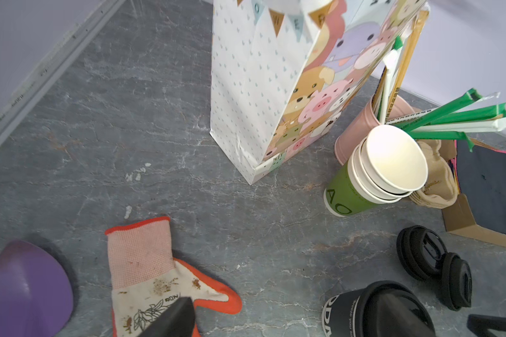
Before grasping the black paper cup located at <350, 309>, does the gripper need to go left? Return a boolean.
false
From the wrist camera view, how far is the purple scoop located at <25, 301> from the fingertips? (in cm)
~29.7 centimetres
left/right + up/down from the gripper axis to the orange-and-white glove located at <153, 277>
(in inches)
left: 5.8 inches, down: 4.4 inches
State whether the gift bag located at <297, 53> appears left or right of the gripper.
right
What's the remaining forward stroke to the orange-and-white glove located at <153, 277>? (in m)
~0.116 metres
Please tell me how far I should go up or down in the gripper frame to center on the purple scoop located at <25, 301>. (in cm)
down: 11.0 centimetres
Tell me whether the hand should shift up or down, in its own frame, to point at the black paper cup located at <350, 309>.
down
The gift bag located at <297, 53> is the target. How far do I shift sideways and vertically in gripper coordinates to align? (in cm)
right: 1.3 centimetres, up: 9.9 centimetres
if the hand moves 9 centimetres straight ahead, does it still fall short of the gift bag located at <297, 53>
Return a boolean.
true
